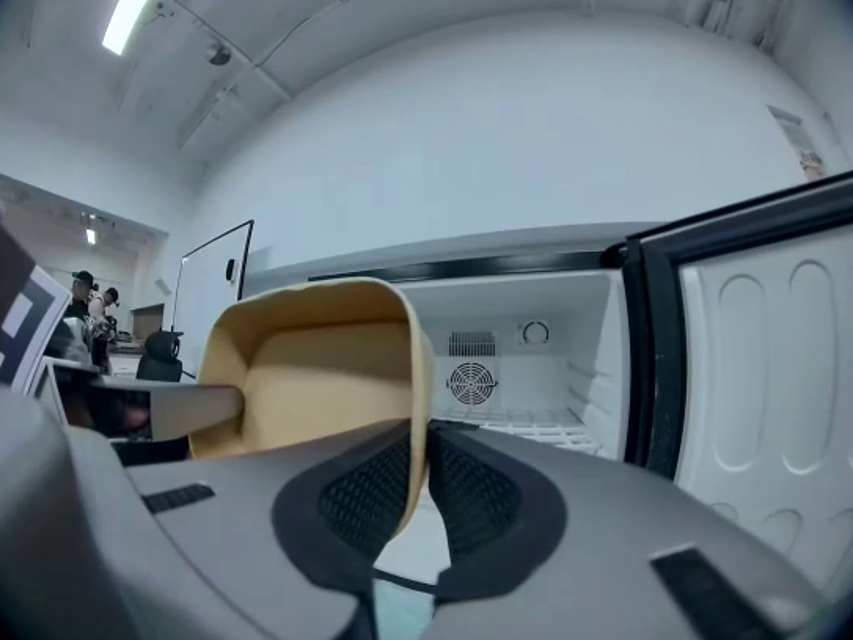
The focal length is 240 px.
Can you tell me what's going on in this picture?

A gray gripper is holding a tan, open container by its rim in front of an open, empty-looking fridge or freezer, in a white room with people in the background.

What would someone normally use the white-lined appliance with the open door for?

It is normally used to keep food cold or frozen.

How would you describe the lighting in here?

Cool, bluish and somewhat dim

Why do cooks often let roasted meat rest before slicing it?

Resting helps the meat hold on to its juices when it is cut.

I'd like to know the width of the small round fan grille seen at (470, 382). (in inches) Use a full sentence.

A grasp on the small round fan grille seen at (470, 382) requires a jaw opening of about 3.2 inches.

